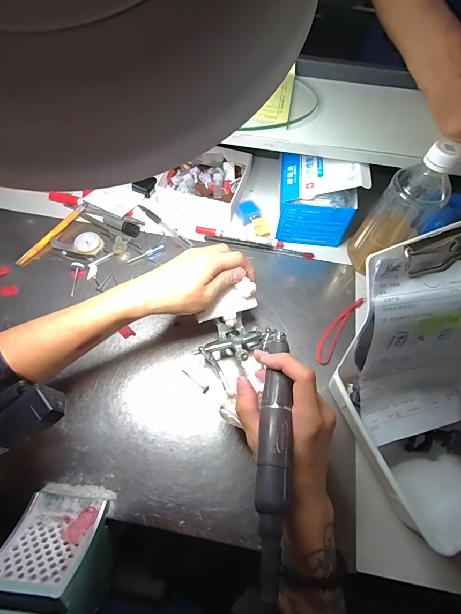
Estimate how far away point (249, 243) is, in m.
0.478
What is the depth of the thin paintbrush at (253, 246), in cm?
47.7
